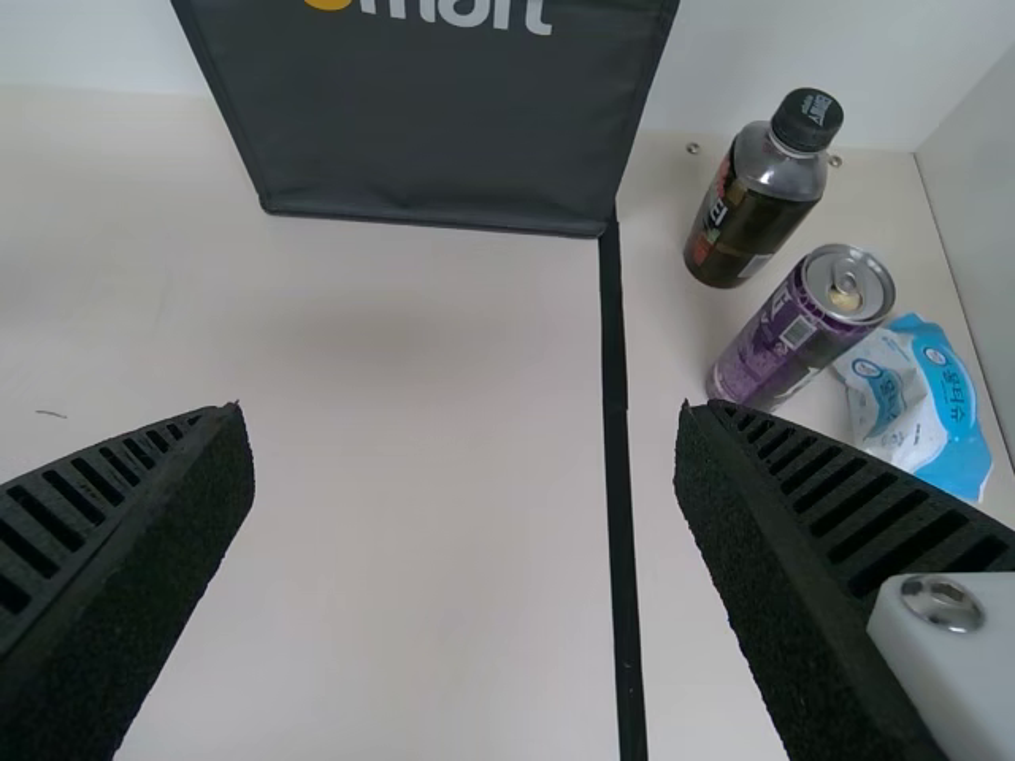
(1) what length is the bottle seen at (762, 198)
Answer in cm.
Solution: Maybe 16.7cm.
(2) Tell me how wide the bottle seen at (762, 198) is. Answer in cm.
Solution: About 6.9cm.
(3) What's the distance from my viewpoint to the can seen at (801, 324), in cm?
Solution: Around 36.1cm.
